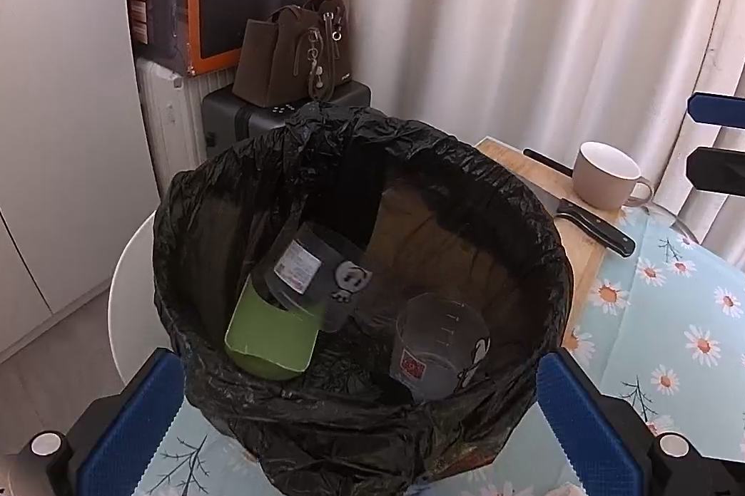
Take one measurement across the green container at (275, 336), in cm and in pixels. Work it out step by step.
True span: about 6.9 cm
Edge pixels: (232, 317), (313, 353)
Span in pixels = sqrt((313 - 232)^2 + (353 - 317)^2) = 89 px
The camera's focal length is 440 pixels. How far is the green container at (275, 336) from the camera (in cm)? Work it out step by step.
Depth = focal length * true span / span in pixels = 440 * 6.9 / 89 = 34.1 cm
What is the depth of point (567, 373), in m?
0.095
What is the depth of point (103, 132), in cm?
106.3
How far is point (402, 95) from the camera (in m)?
1.154
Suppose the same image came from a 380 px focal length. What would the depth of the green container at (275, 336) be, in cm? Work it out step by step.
Depth = focal length * true span / span in pixels = 380 * 6.9 / 89 = 29.5 cm
